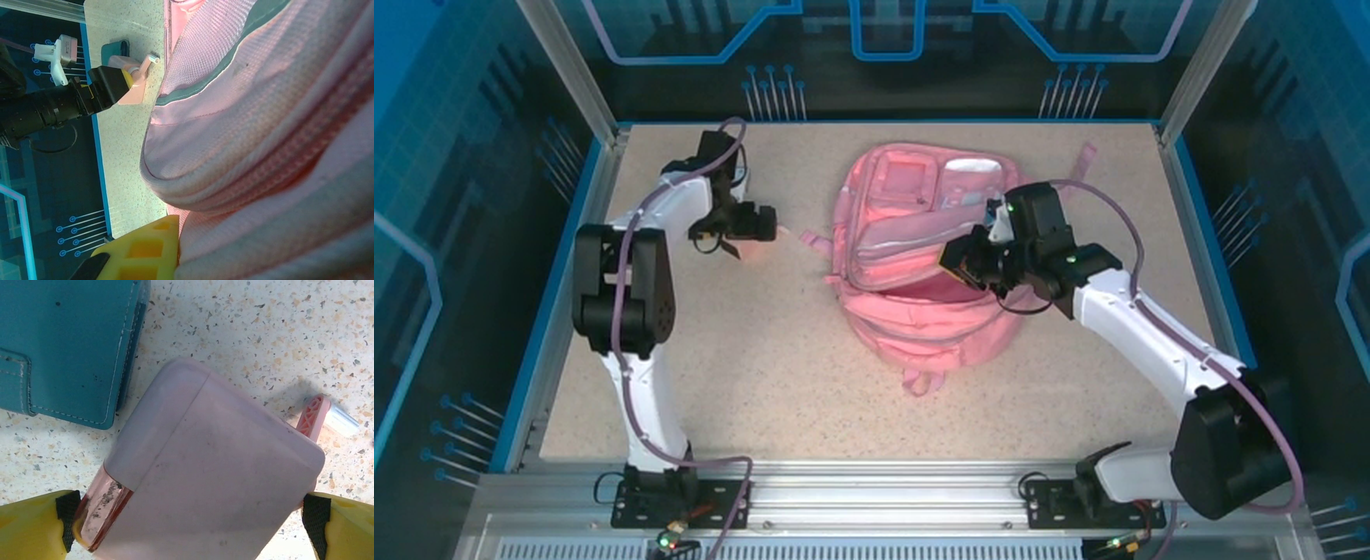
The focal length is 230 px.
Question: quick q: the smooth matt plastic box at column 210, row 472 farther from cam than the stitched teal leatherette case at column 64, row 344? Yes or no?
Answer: no

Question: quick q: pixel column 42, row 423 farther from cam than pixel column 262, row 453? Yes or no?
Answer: yes

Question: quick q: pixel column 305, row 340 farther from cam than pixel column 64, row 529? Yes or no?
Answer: yes

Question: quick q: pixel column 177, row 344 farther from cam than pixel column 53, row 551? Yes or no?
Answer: yes

